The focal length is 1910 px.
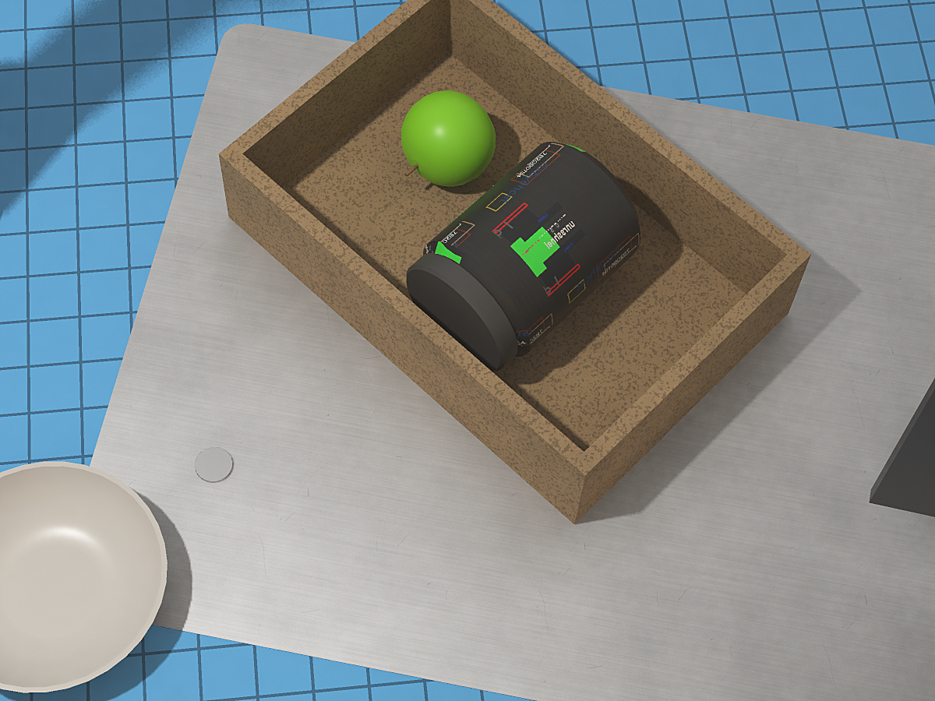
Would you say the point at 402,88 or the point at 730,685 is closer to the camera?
the point at 730,685

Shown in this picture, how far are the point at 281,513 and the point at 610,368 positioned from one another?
22.1cm

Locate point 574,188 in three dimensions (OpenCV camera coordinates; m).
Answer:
(0.063, -0.096, 1.131)

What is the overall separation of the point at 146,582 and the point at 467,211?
0.288 m

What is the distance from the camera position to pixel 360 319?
1.168 meters

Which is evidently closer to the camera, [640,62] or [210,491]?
[210,491]

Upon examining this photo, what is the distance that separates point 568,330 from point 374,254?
13.3 cm

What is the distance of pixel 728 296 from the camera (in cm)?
120.3

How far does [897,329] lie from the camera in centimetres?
119.9

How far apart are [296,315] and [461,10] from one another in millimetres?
225

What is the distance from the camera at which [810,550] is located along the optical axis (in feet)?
3.710

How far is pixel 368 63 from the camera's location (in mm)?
1203

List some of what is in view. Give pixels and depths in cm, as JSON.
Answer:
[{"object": "coin", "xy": [213, 464], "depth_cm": 114.2}, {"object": "bowl", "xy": [73, 574], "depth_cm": 110.6}]

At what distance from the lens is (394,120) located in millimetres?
1254

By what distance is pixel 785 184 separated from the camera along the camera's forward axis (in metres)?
1.245

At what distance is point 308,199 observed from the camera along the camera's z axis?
4.020ft

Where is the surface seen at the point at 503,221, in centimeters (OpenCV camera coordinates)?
(2.1, -7.6, 112.0)
